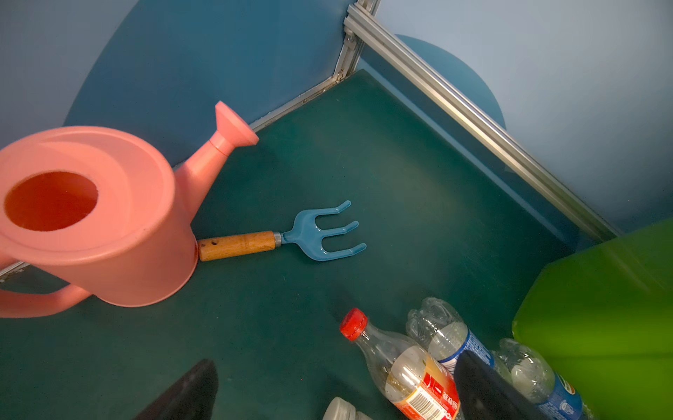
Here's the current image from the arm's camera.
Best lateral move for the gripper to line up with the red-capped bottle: right.
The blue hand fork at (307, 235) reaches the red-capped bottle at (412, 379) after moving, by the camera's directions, 11 cm right, 12 cm down and 8 cm back.
